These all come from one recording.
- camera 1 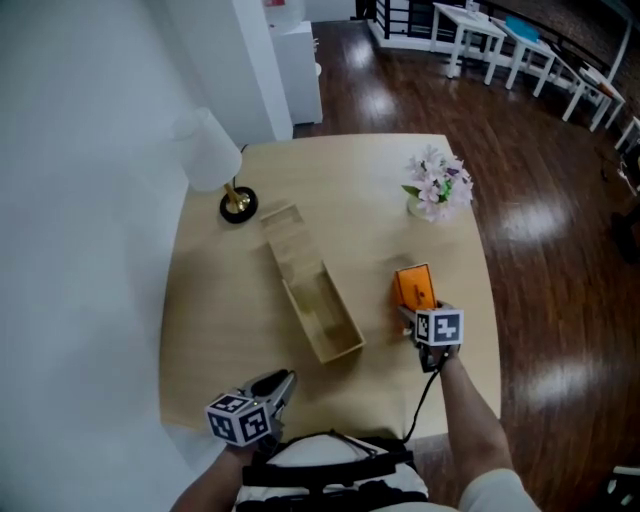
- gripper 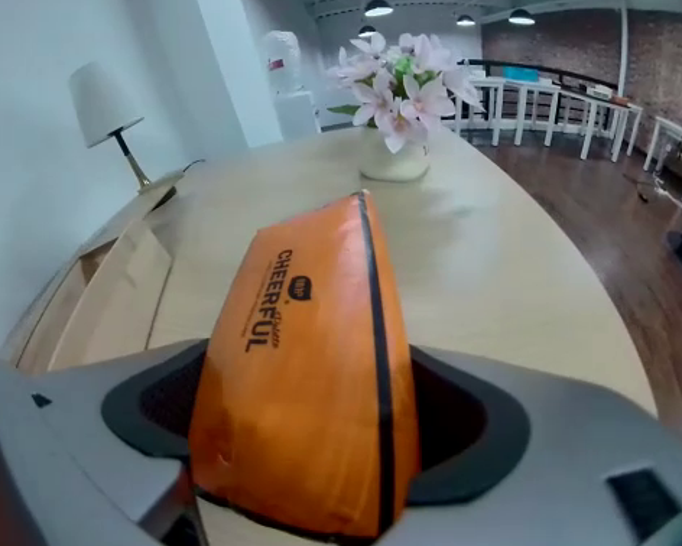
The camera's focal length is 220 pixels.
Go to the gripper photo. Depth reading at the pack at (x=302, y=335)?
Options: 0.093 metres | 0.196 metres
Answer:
0.093 metres
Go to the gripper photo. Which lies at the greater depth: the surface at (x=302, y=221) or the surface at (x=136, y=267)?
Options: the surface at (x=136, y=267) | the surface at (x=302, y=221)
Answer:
the surface at (x=136, y=267)
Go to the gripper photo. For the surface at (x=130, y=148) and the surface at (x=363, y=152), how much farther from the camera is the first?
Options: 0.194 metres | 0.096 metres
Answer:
0.194 metres
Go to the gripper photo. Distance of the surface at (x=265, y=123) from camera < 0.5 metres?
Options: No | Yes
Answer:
No
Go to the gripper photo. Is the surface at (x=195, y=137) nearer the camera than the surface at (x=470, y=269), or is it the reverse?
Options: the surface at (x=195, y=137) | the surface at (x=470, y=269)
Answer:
the surface at (x=470, y=269)
